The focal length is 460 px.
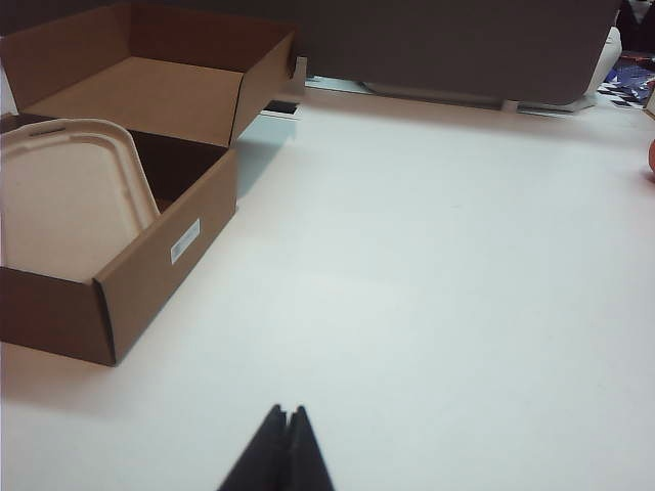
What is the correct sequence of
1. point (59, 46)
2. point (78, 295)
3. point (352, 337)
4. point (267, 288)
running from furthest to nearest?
point (59, 46)
point (267, 288)
point (352, 337)
point (78, 295)

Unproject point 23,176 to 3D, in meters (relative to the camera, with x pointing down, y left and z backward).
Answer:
(-0.051, 0.233, -0.350)

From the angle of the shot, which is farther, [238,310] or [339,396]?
[238,310]

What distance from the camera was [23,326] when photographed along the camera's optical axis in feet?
0.861

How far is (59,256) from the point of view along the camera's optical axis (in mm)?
293

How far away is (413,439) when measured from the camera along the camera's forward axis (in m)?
0.248

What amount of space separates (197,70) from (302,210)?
23.2 centimetres

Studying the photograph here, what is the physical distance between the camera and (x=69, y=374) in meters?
0.263

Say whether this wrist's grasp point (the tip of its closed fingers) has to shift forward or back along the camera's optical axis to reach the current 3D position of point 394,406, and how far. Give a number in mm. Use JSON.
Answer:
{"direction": "forward", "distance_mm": 169}

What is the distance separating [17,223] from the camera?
0.314 m

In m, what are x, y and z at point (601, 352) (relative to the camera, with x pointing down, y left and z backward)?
(0.073, -0.180, -0.315)

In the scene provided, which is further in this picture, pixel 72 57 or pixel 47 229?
pixel 72 57

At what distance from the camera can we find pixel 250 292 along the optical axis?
33.4 cm

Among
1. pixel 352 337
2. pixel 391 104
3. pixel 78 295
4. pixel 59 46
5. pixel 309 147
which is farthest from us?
pixel 391 104

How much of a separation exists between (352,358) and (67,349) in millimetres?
166

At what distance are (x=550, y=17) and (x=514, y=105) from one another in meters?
0.136

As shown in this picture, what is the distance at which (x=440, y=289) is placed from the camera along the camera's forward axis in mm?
355

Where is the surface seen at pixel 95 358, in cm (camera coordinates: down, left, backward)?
(6.5, 13.6, -26.7)

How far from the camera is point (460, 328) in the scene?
0.322 m

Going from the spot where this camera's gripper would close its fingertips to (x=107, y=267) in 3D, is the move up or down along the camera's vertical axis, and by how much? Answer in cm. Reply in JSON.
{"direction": "up", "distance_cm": 2.5}

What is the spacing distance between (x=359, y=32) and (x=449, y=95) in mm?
176

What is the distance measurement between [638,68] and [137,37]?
1.028 meters

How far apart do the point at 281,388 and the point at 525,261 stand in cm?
24.2

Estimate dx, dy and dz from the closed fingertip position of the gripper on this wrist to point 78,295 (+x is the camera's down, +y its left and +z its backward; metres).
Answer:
(-0.011, 0.120, -0.140)

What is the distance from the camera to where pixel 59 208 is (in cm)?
32.7

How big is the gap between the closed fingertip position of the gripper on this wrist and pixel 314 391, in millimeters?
179

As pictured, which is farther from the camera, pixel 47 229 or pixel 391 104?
pixel 391 104
